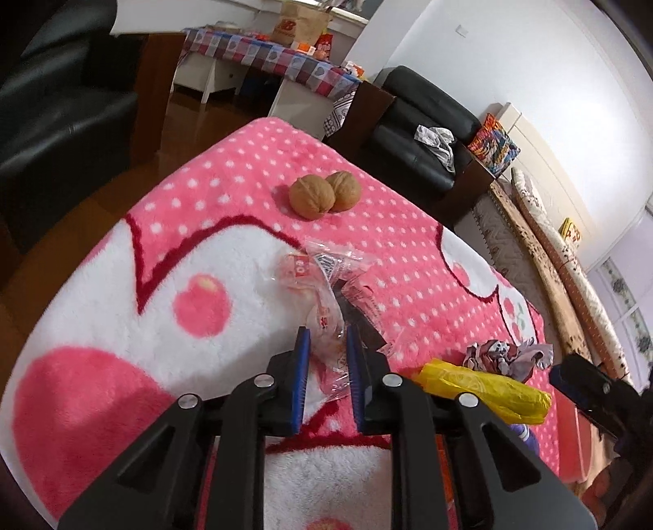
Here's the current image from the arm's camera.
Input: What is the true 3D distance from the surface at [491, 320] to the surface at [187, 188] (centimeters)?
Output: 32.1 centimeters
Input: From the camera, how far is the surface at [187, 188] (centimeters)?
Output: 14.1 centimeters.
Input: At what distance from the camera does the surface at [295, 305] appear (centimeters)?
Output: 14.0 centimeters.
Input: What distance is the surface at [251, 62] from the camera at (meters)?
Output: It's 1.034 meters away.
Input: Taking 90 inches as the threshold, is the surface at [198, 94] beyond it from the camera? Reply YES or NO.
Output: NO
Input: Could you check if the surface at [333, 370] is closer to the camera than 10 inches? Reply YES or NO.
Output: YES
